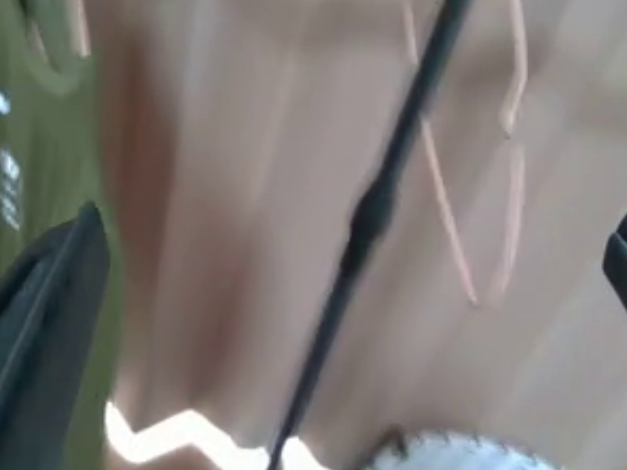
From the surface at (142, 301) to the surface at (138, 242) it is 127 mm.
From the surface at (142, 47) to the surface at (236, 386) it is 650 mm.
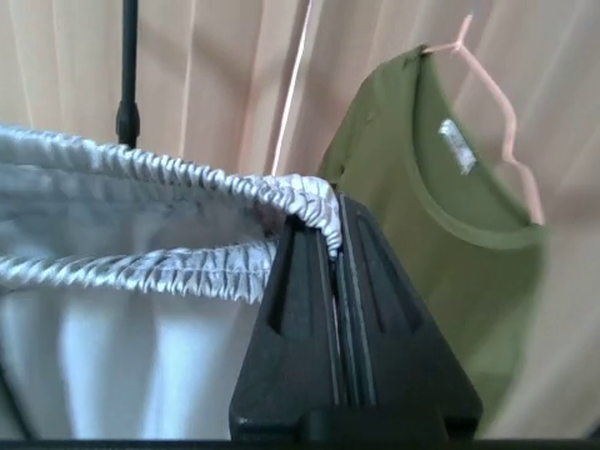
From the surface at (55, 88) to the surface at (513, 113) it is 863 mm.
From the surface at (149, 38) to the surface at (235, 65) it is 179 mm.
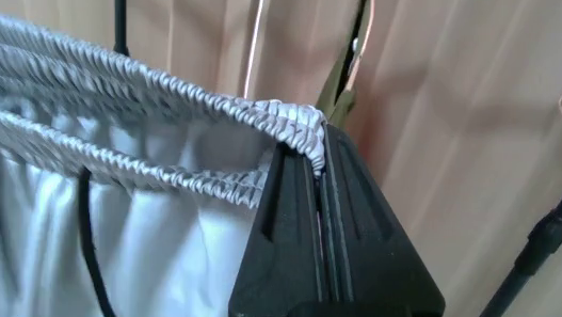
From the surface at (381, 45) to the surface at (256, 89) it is 277 mm.
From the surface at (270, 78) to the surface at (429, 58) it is 320 mm.
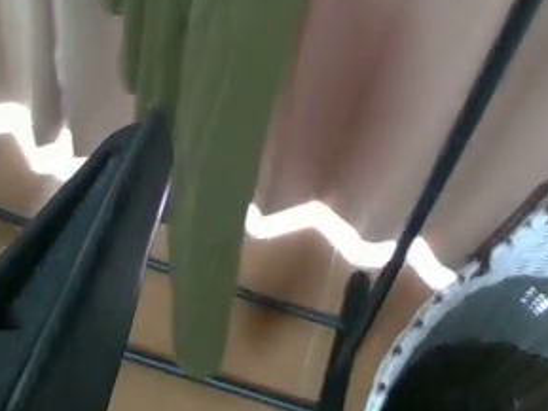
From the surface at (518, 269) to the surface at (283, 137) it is 471 mm.
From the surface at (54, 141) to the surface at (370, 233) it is 582 mm.
